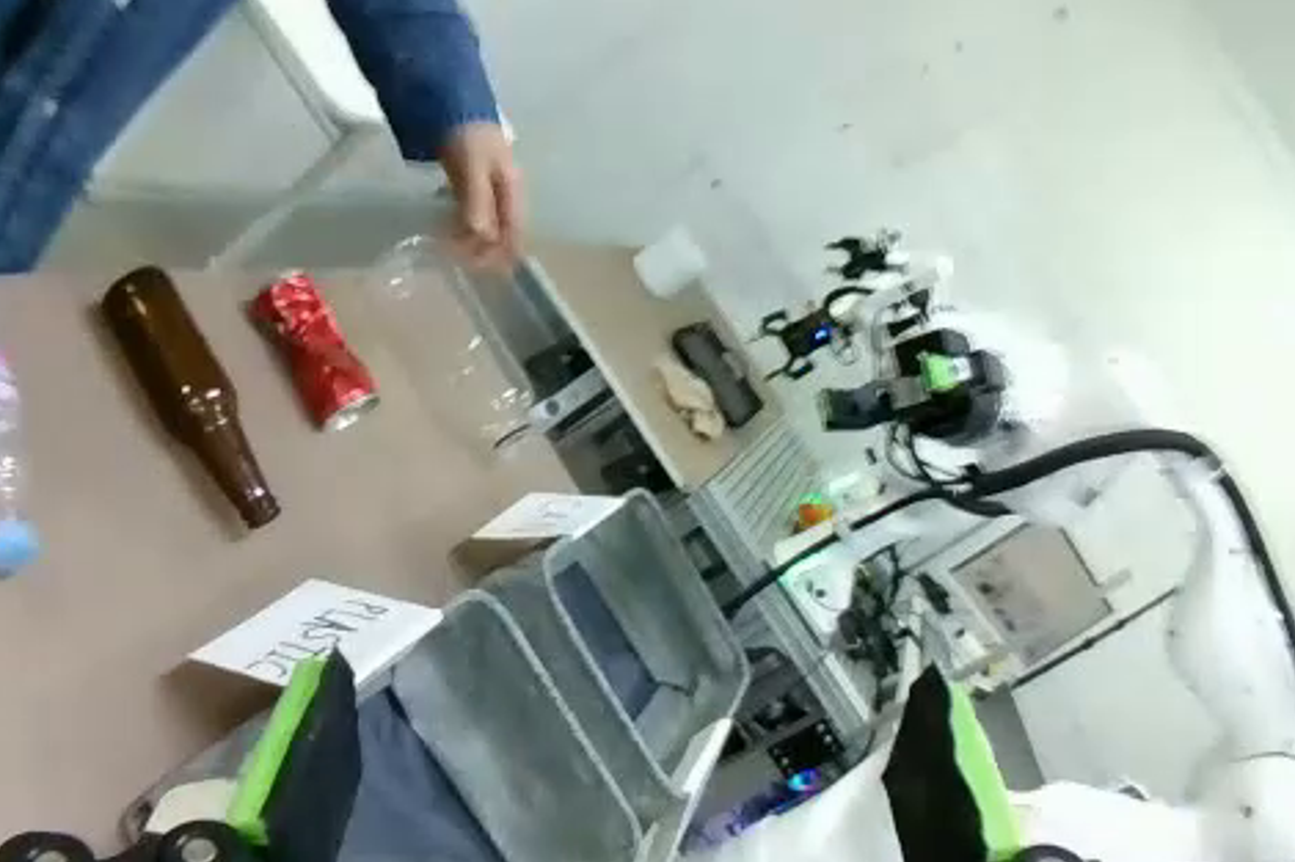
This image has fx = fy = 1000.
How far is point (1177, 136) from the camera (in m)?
2.785
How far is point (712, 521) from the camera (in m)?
1.926
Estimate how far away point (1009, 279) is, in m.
3.134
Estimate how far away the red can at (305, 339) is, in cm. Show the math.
True size ≈ 12.8 cm
Endpoints: (272, 285), (355, 419)
Apparent size = √((355 − 272)² + (419 − 285)²) = 158 px
Distance from the camera = focal length × true size ÷ apparent size = 1000 × 12.8 ÷ 158 = 81.0 cm
